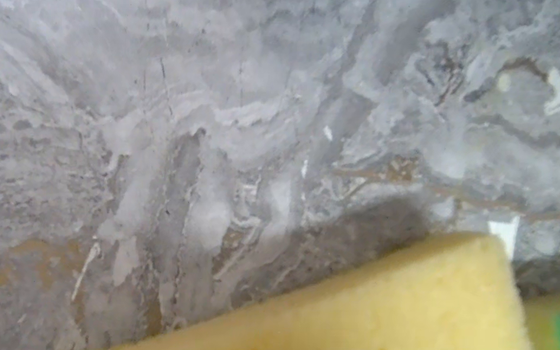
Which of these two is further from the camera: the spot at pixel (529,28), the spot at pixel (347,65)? the spot at pixel (529,28)
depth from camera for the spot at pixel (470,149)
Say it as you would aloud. one hundred thirty-four millimetres
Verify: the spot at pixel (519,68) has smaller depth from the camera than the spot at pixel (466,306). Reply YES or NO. NO
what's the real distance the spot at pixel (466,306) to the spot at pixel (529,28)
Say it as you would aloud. eighty-eight millimetres
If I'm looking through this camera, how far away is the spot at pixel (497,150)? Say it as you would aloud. one hundred thirty-seven millimetres
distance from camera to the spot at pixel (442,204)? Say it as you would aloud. one hundred twenty-eight millimetres
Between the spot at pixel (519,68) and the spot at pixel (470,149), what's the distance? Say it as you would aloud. twenty-nine millimetres
